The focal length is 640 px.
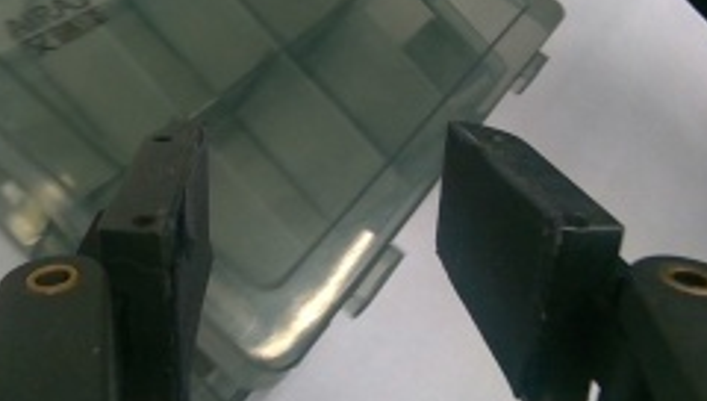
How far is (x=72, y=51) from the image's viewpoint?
178mm

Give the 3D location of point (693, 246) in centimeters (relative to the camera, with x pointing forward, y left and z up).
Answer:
(38.7, -18.6, -2.4)

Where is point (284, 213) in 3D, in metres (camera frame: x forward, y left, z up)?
(0.196, 0.022, -0.004)

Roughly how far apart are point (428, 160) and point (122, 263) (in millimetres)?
173

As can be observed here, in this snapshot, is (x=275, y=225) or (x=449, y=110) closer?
(x=275, y=225)

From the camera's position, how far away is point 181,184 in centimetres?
8.6

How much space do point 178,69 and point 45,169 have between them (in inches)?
2.43

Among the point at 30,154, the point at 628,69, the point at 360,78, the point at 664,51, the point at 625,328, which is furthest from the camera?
the point at 664,51

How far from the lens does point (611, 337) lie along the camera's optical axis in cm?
7.8

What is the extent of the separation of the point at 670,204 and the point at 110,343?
385 millimetres

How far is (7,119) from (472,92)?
18.0 cm

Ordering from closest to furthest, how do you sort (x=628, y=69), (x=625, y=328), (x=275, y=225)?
(x=625, y=328), (x=275, y=225), (x=628, y=69)

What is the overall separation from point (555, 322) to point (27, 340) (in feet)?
0.194

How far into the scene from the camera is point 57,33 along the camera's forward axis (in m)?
0.178

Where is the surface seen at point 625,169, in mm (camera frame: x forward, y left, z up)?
(381, -150, 18)

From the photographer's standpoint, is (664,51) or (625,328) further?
(664,51)

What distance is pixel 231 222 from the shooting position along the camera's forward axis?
18.7 centimetres

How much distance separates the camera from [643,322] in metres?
0.070

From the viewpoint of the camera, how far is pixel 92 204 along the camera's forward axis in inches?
6.27

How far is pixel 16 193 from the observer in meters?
0.149

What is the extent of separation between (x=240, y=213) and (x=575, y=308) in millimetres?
125

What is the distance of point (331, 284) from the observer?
192 millimetres

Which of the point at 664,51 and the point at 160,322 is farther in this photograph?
the point at 664,51
